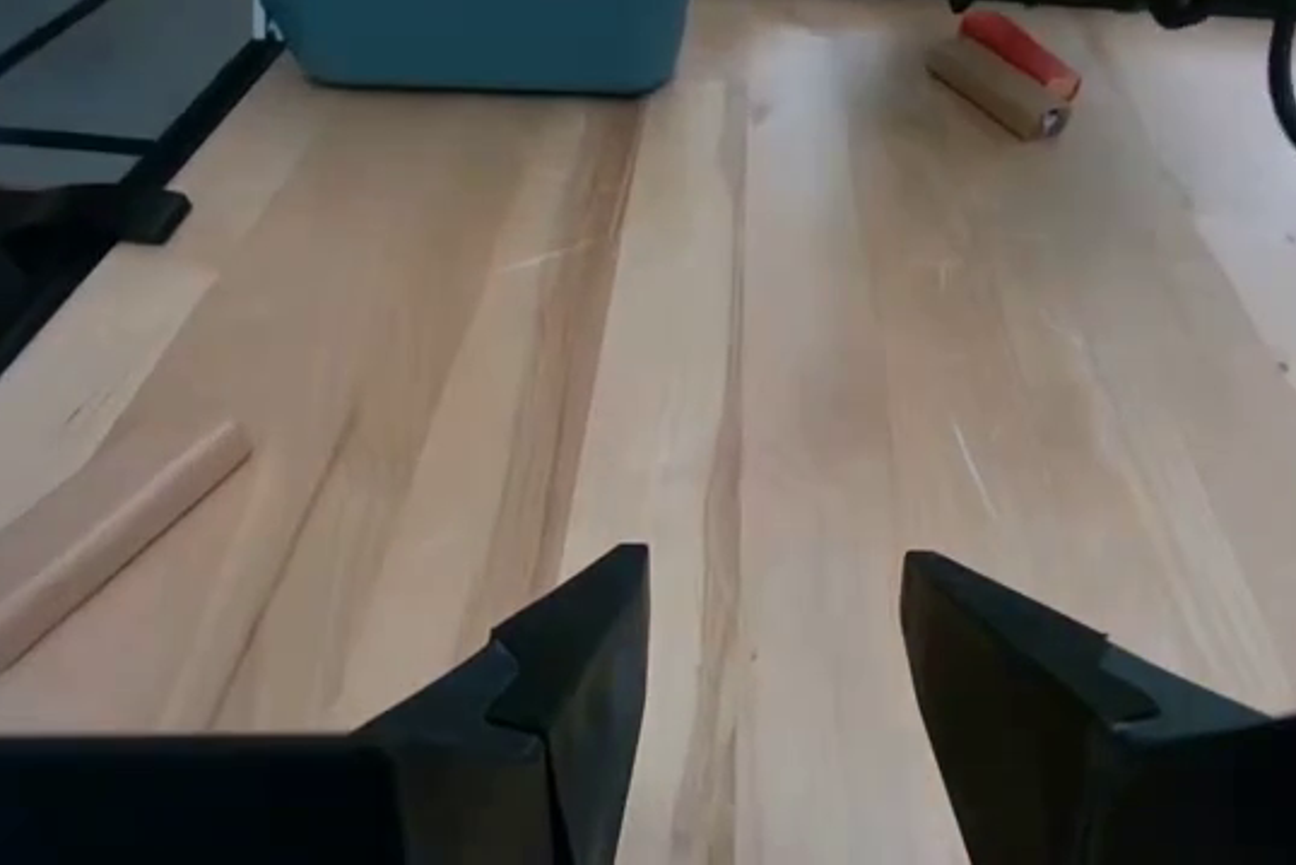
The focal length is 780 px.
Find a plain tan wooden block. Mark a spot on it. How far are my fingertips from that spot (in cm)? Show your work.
Where the fingertips would meet: pixel (771, 568), depth ≈ 10.9 cm
Plain tan wooden block: pixel (1, 598), depth ≈ 18.4 cm
Forward = object depth − fingertip depth = 18.4 − 10.9 = 7.5 cm
Right of the fingertips ≈ -17.6 cm
Down from the fingertips ≈ 2.0 cm
Straight-line distance = √(forward² + right² + down²) = √(7.5² + (-17.6)² + 2.0²) = 19.2 cm
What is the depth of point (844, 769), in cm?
17.6
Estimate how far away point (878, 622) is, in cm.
20.0
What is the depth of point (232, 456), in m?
0.222
